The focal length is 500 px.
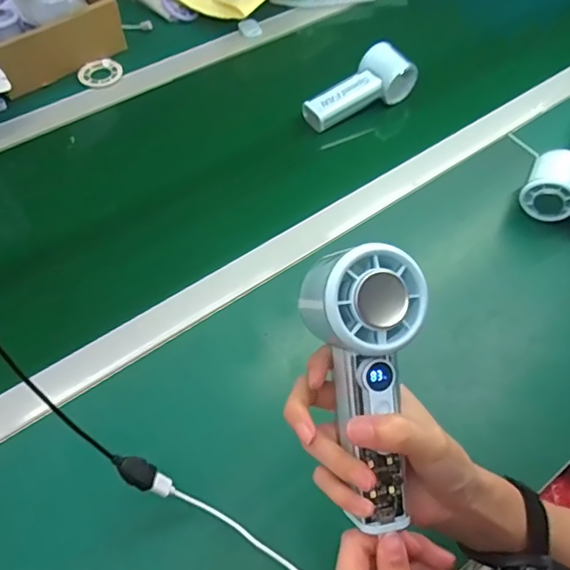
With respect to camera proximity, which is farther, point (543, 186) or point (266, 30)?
point (266, 30)

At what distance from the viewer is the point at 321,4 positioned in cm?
83.3

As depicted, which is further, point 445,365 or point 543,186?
point 543,186

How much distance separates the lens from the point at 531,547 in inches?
12.31

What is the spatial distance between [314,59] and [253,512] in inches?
34.14

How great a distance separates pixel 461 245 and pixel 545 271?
9.7cm

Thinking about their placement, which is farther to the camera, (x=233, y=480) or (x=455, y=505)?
(x=233, y=480)

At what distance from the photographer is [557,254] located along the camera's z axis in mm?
561

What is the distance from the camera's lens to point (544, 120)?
781mm

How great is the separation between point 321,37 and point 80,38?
49.6 centimetres

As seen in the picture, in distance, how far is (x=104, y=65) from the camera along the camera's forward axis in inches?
27.88

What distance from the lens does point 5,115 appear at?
0.664 meters

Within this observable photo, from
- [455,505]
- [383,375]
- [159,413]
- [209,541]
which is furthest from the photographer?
[159,413]

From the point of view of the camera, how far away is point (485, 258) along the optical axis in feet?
1.809

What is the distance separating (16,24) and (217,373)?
0.539 m

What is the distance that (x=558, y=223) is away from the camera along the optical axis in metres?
0.564

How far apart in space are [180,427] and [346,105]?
17.17 inches

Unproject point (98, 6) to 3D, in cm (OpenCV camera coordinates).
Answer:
(-24.7, -36.9, 66.7)

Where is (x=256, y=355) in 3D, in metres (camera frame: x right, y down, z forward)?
(-0.028, 0.068, 0.491)

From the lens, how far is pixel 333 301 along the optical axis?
0.831ft

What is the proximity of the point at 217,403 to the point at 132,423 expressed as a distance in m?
0.079

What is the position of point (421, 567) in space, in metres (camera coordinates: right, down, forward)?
(0.078, 0.161, 0.287)

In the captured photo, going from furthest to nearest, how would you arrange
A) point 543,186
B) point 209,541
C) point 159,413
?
1. point 543,186
2. point 159,413
3. point 209,541
